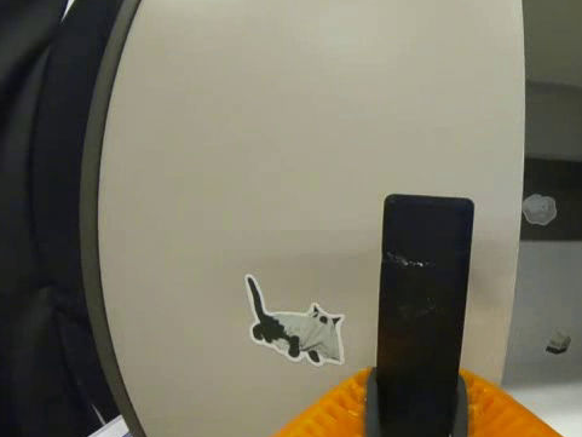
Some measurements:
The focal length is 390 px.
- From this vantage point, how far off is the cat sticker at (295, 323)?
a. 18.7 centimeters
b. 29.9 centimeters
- a.
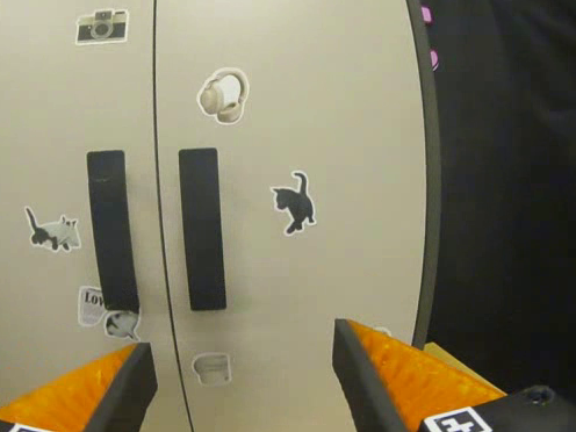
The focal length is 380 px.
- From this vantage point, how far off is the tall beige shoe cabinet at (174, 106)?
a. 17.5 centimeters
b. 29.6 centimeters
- b.
